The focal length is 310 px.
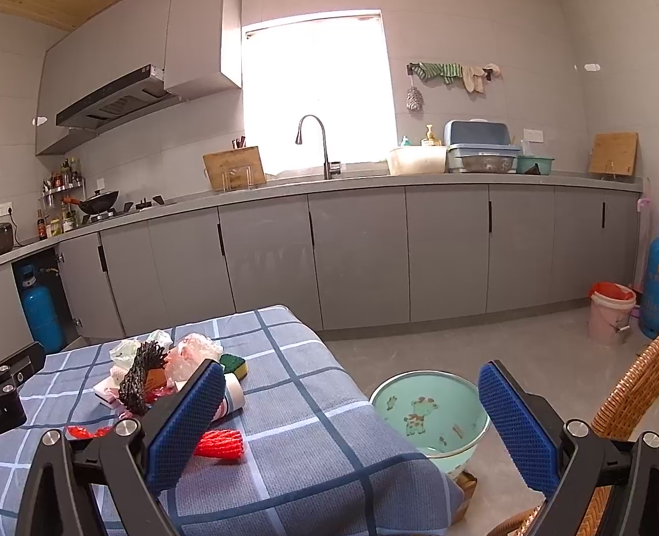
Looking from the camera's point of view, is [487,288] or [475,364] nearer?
[475,364]

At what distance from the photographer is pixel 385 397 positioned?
1.867 ft

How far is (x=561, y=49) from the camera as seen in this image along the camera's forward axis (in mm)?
1463

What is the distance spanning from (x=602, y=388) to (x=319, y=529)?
4.083ft

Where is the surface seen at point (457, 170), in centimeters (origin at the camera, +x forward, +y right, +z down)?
(143.0, 63.5, -49.7)

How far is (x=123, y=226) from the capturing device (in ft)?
4.655

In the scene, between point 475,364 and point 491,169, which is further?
point 491,169

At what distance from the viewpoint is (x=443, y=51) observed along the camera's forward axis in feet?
5.193

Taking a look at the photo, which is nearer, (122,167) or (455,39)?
(455,39)

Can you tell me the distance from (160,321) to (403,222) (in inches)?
54.09

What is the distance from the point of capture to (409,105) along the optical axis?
5.538ft

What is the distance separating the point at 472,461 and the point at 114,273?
189.8 cm

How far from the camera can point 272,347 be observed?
0.569 m

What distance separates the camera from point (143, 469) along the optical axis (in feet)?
0.187

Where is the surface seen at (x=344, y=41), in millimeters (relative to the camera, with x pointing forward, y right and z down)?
(1629, 69, -1451)

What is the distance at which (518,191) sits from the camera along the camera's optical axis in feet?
4.174

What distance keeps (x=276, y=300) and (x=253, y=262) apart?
0.697ft

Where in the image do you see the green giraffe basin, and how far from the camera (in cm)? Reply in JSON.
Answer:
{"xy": [426, 417], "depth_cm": 60.8}
